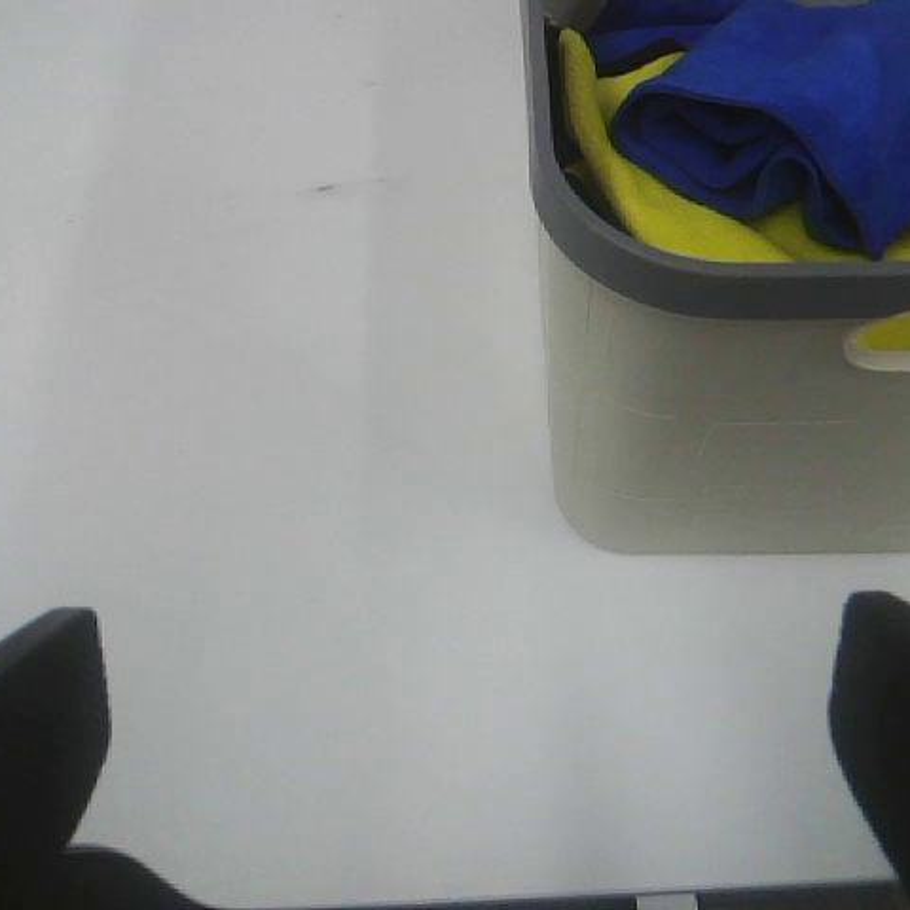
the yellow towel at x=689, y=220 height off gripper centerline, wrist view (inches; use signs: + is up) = 0.4
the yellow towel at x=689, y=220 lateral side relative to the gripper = right
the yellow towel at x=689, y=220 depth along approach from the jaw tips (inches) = 11.7
